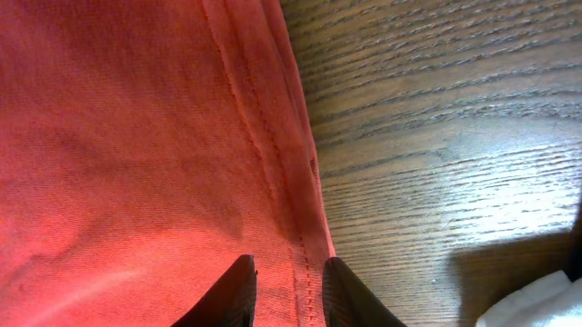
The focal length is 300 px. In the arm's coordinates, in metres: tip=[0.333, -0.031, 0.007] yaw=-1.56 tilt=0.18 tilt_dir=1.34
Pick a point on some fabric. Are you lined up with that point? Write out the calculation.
Fabric: pixel (160, 181)
Going straight down, the gripper lands at: (294, 246)
Offset right in the image ≈ -0.048 m
Offset up in the image ≈ 0.024 m
Image right, in the arm's axes = (cos(yaw), sin(yaw)) = (cos(-1.56), sin(-1.56)) = (0.011, -1.000)
Image up, in the arm's axes = (-sin(yaw), cos(yaw)) = (1.000, 0.011)
Move = offset right × image right + offset up × image up = -0.048 × (0.011, -1.000) + 0.024 × (1.000, 0.011) = (0.023, 0.048) m
Goal = tip + move = (0.333, -0.031) + (0.023, 0.048) = (0.356, 0.017) m
Distance to move = √(0.023² + 0.048²) = 0.053 m
Lined up (within 0.02 m)? 0.053 ≥ 0.02, so no
